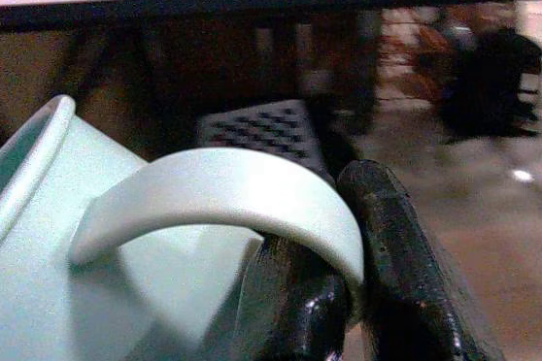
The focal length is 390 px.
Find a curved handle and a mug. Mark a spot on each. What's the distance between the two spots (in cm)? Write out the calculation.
Curved handle: at (255, 190), depth: about 6.1 cm
Mug: at (104, 299), depth: about 7.7 cm
Gap across the image: about 4.0 cm
Depth gap = 7.7 - 6.1 = 1.6 cm
Straight-line distance = sqrt(gap across the image^2 + depth gap^2) = sqrt(4.0^2 + 1.6^2) = 4.3 cm
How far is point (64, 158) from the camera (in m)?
0.08
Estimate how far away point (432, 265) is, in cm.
5.9
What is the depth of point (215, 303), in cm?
9.5
